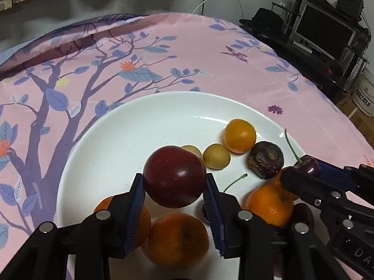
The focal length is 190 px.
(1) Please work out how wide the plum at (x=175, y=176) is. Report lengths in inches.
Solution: 1.5 inches.
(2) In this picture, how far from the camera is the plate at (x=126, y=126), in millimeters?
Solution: 194 millimeters.
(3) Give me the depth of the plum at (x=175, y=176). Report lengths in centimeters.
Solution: 9.9 centimeters.
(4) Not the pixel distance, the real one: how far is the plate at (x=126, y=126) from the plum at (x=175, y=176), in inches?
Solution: 4.4 inches.
